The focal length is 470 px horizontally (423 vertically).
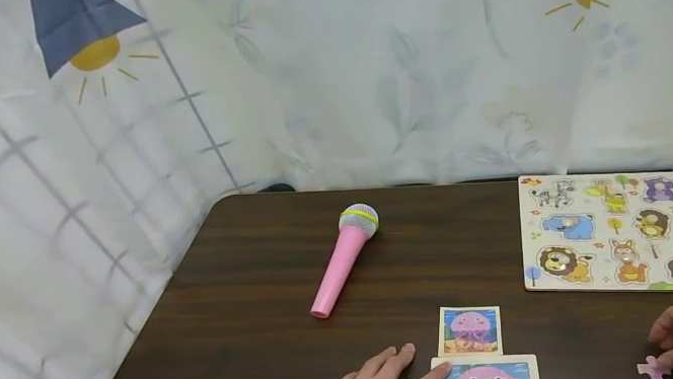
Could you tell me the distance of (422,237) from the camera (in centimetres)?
61.9

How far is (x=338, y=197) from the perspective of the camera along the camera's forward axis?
742 millimetres

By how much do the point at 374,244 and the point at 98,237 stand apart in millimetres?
306

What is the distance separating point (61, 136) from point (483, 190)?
19.59 inches

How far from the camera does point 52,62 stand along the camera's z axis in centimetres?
54.3

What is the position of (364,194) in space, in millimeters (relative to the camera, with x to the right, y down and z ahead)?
(45, 9, 738)

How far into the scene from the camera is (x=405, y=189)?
729 mm

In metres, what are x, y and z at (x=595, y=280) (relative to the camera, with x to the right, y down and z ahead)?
(0.297, 0.115, 0.489)

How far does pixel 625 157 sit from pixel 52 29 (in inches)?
27.13

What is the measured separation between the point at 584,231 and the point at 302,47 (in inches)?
16.49

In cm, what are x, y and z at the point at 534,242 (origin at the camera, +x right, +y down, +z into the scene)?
(24.9, 7.3, 55.9)

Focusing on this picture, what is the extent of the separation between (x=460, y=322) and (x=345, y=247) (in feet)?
0.597

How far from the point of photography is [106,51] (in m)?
0.610

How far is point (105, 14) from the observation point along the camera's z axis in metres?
0.598

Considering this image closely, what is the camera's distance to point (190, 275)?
2.210 ft

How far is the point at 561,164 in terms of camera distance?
2.123 feet

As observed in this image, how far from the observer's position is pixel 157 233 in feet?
2.226
